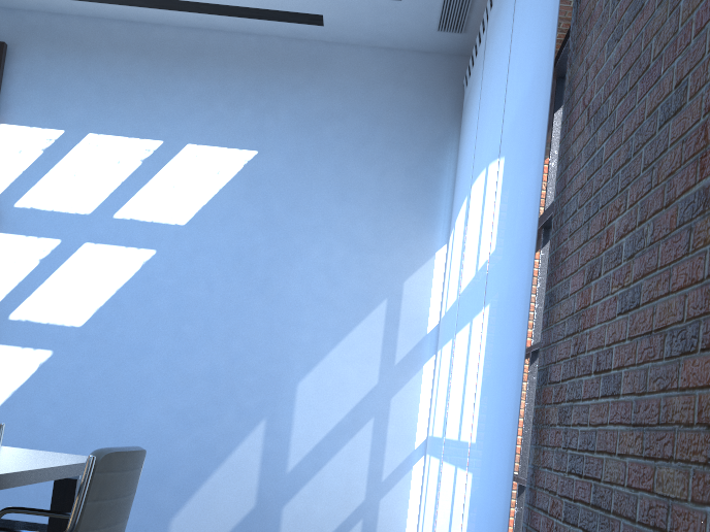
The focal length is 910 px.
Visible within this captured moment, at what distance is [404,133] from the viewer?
7130 millimetres

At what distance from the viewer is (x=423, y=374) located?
6811mm

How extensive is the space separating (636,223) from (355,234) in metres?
4.89

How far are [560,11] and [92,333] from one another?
158 inches

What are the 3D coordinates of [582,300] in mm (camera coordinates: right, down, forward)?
(644, 99, 2598)

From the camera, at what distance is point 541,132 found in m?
3.22

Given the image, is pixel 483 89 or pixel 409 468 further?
pixel 409 468

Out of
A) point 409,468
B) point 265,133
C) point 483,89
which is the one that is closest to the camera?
point 483,89

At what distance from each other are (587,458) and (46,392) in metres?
5.37

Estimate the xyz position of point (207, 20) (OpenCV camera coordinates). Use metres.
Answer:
(-1.12, -1.86, 7.11)

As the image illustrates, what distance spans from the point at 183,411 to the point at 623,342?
201 inches

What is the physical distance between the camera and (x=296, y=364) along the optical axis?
683 centimetres

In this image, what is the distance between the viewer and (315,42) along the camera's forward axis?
23.8 ft

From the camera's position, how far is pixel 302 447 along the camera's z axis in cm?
672

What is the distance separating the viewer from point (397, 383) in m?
6.80

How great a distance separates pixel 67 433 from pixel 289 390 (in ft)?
5.56

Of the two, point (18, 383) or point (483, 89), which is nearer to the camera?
point (483, 89)

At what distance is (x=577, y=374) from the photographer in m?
2.54

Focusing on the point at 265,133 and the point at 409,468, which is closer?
the point at 409,468

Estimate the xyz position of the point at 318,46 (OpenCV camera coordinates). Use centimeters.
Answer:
(-29, -169, 725)

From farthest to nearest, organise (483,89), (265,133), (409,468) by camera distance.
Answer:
(265,133)
(409,468)
(483,89)

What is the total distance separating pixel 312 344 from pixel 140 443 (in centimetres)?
148

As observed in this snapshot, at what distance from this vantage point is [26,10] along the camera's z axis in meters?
7.32
